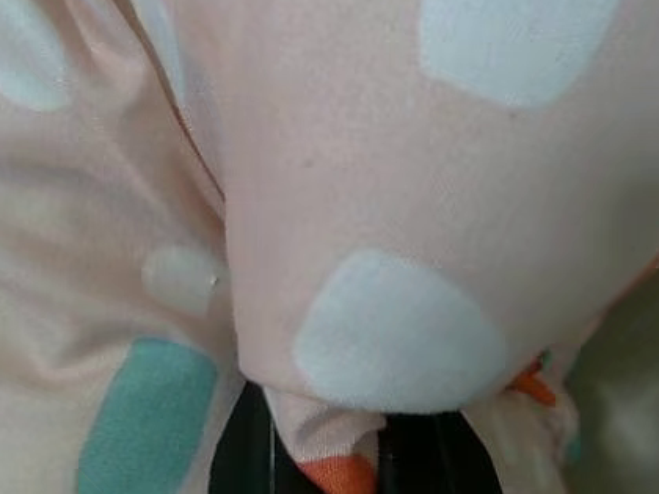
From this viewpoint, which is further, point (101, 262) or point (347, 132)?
point (101, 262)

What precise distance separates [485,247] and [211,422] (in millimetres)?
50

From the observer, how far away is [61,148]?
90 millimetres

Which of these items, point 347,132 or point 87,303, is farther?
point 87,303

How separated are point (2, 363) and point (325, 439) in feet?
0.185

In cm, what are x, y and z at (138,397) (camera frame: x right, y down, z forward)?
(-2.7, 2.1, 8.7)

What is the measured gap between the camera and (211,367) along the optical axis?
92mm

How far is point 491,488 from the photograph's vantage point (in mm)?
71

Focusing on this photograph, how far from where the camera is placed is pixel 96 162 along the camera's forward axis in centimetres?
9.1

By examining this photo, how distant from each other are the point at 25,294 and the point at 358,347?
0.056 meters

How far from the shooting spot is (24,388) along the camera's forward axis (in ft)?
0.299

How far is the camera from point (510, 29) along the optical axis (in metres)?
0.053

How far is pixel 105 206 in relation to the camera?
91 mm

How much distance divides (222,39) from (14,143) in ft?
0.139

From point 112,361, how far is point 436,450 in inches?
1.85

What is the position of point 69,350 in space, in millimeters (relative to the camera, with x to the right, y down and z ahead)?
(-38, 15, 90)

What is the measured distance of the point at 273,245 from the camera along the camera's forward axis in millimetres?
63

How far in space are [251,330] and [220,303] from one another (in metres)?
0.030

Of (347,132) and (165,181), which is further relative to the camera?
(165,181)

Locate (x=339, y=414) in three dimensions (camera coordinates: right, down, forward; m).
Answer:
(0.001, 0.017, 0.067)

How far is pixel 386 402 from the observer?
0.209 ft
